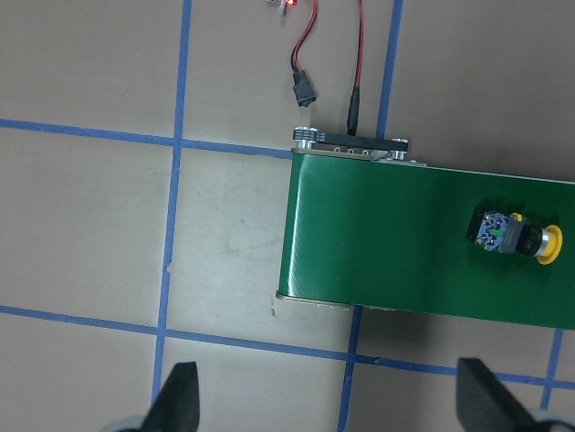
In this picture, how far from the camera is point <524, 140>? A rough figure will do.
482 mm

Calculate the distance from point <524, 140> to point <176, 108>. A rough figure will do.
406 mm

What's the straight distance from point <220, 292> over to point <498, 91>? A rough figure will do.
403 mm

Determine whether point <386, 369> is located at a distance greater than 260 mm from the camera.
yes

